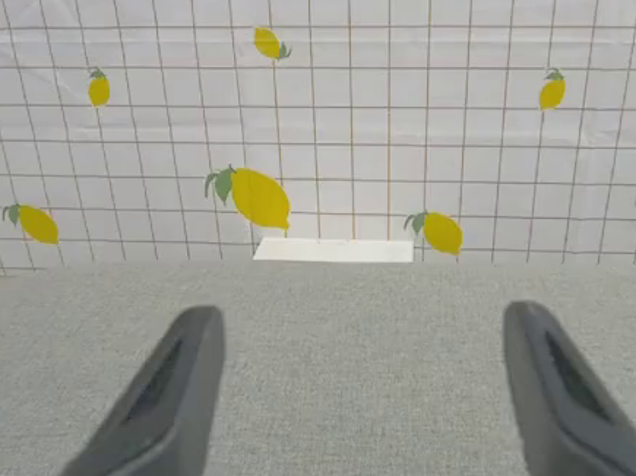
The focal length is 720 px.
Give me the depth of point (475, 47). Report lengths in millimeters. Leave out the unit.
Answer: 880
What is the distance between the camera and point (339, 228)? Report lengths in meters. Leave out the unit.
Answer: 1.003
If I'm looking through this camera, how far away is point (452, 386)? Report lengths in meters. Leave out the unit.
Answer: 0.341
